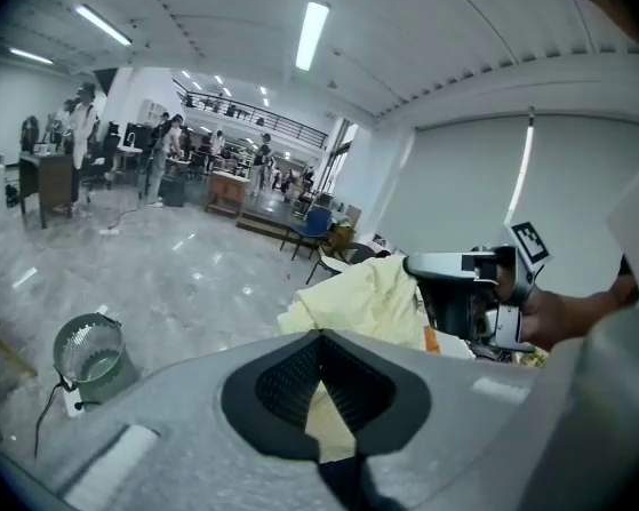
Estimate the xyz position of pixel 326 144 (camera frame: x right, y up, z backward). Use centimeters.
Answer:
(18.3, 310.7, -430.2)

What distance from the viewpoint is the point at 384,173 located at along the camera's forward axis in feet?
7.982

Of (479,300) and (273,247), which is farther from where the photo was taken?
(273,247)

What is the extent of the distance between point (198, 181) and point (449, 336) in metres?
4.871

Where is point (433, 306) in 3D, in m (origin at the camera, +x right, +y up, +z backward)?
(0.143, -0.066, -0.190)

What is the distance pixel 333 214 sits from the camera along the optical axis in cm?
277.4

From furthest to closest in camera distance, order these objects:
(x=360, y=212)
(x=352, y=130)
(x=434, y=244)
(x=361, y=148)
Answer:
1. (x=352, y=130)
2. (x=361, y=148)
3. (x=360, y=212)
4. (x=434, y=244)

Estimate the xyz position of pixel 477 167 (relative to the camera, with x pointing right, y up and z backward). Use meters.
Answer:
(1.561, 0.852, -1.220)

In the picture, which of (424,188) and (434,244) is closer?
(434,244)

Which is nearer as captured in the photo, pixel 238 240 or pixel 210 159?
pixel 238 240

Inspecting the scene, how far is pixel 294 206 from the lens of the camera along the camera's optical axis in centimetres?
435.0

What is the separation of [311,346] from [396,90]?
3.205 meters

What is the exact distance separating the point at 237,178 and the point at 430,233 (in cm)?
305.3

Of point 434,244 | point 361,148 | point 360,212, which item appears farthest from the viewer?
point 361,148

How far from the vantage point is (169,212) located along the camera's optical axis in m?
2.202

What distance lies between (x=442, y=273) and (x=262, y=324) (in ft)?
4.455

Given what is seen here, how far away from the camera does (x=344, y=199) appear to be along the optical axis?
3.631 m

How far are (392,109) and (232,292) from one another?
3613 millimetres

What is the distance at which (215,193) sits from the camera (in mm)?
2746

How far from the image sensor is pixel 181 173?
2.708 metres

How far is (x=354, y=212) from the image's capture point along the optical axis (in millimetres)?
3067

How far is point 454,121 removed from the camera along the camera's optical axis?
1.471 metres

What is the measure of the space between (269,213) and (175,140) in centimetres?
223.2
